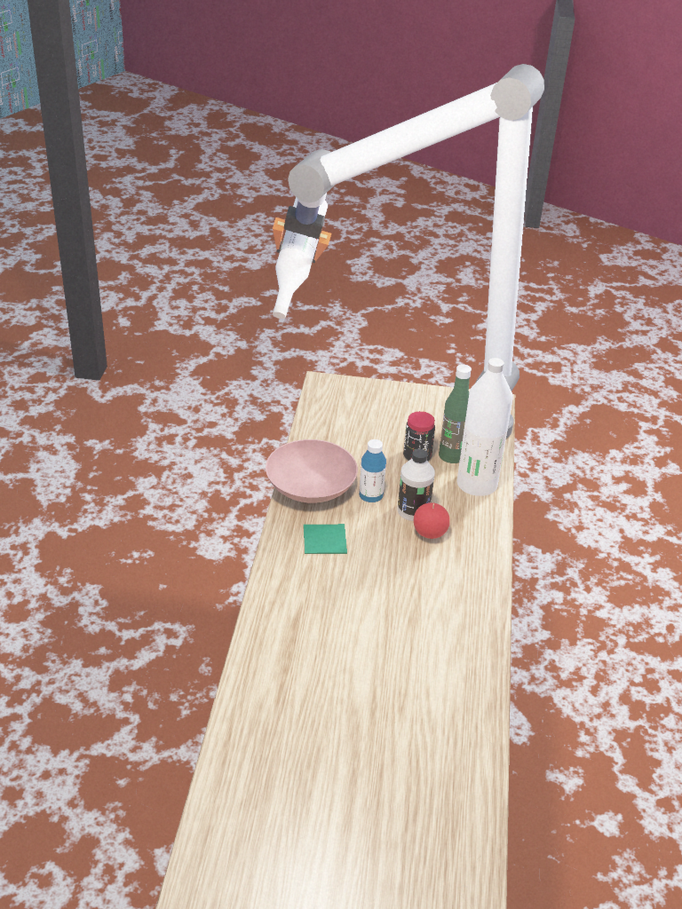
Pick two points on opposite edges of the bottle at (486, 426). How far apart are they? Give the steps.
True span ≈ 8.3 cm
Opposite edges: (466, 423), (506, 430)
Apparent span = √((506 − 466)² + (430 − 423)²) = 41 px
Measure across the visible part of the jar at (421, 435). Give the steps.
True span ≈ 6.1 cm
Opposite edges: (405, 434), (433, 437)
Apparent span = √((433 − 405)² + (437 − 434)²) = 28 px
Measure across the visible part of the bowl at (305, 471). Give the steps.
True span ≈ 19.1 cm
Opposite edges: (266, 471), (357, 471)
Apparent span = 357 − 266 = 91 px
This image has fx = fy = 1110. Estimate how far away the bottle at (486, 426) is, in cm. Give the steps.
Distance from the camera = focal length × true span ÷ apparent span = 1110 × 8.3 ÷ 41 = 224.7 cm
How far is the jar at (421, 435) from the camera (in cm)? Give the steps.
Distance from the camera = focal length × true span ÷ apparent span = 1110 × 6.1 ÷ 28 = 241.8 cm
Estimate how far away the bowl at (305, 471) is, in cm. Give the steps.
Distance from the camera = focal length × true span ÷ apparent span = 1110 × 19.1 ÷ 91 = 233.0 cm
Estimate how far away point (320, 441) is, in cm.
239.5
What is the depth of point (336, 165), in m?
2.15
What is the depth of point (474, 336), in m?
3.98
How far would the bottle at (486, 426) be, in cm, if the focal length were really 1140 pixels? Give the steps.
Distance from the camera = focal length × true span ÷ apparent span = 1140 × 8.3 ÷ 41 = 230.8 cm
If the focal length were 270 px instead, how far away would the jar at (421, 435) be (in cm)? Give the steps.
Distance from the camera = focal length × true span ÷ apparent span = 270 × 6.1 ÷ 28 = 58.8 cm
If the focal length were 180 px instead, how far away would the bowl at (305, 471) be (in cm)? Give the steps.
Distance from the camera = focal length × true span ÷ apparent span = 180 × 19.1 ÷ 91 = 37.8 cm
